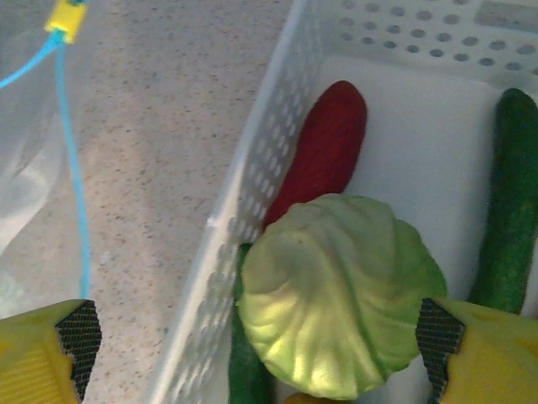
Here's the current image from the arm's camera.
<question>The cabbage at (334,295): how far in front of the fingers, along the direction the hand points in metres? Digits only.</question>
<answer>0.044</answer>
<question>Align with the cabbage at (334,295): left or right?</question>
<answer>right</answer>
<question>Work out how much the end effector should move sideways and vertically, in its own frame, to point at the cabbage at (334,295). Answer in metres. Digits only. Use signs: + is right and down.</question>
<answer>(0.032, 0.034)</answer>
